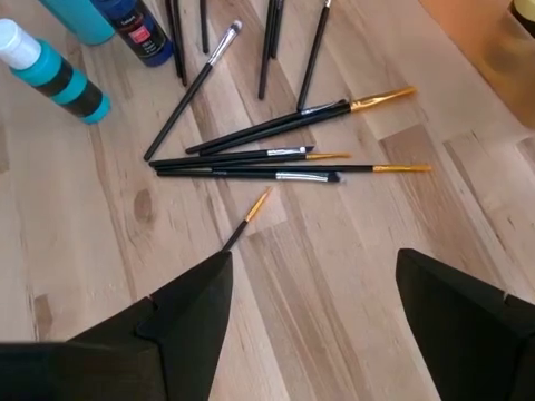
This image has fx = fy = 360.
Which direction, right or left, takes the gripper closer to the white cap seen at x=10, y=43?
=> left
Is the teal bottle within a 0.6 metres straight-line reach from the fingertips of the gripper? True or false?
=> true
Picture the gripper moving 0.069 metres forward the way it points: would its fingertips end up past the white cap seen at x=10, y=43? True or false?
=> false
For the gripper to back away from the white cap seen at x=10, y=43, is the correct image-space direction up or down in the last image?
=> down
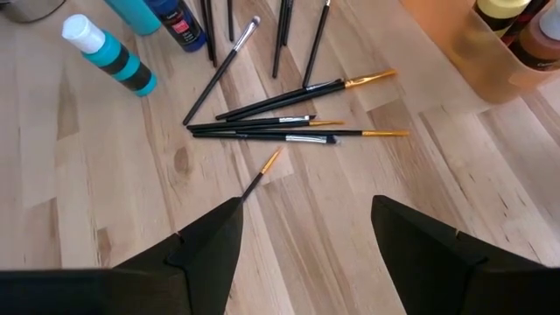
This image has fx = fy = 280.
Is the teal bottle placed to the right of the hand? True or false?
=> false
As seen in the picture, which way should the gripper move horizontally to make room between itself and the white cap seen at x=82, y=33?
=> right
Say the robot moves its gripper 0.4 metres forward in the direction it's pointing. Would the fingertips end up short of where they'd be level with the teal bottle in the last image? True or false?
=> false
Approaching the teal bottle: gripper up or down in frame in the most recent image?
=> up
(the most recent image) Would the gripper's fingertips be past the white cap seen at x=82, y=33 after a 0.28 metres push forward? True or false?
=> true
